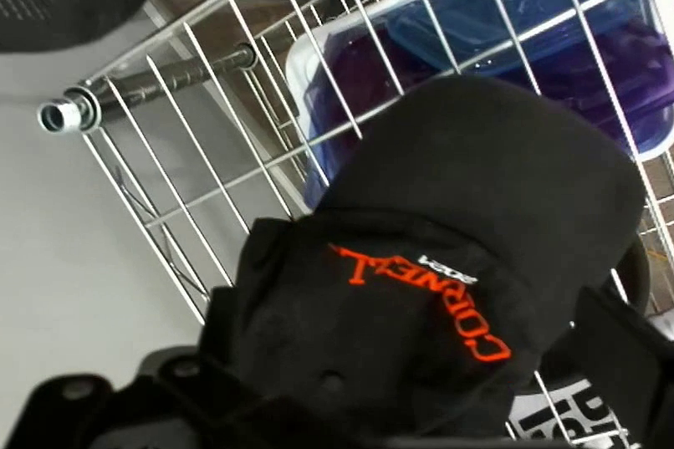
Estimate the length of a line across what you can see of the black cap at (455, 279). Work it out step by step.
Real span ≈ 14.3 cm
Edges: (327, 190), (551, 346)
Apparent span = √((551 − 327)² + (346 − 190)²) = 273 px
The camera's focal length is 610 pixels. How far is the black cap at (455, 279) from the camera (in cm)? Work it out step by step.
Depth = focal length × real span / apparent span = 610 × 14.3 / 273 = 32.0 cm
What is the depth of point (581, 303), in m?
0.155
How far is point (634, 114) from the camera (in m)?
0.443
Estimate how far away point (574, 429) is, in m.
0.660
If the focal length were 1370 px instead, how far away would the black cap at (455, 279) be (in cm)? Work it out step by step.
Depth = focal length × real span / apparent span = 1370 × 14.3 / 273 = 71.8 cm
